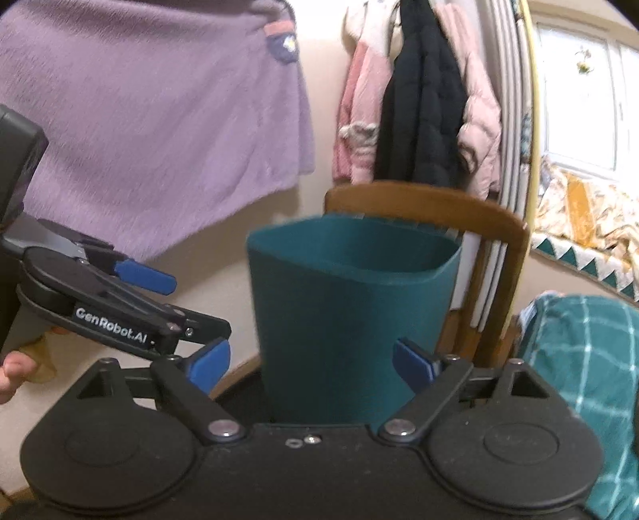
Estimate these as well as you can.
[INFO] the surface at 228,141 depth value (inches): 26
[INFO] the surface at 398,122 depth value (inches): 35
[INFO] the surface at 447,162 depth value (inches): 36
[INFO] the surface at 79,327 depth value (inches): 4
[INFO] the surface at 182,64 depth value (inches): 19
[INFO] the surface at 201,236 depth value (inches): 32
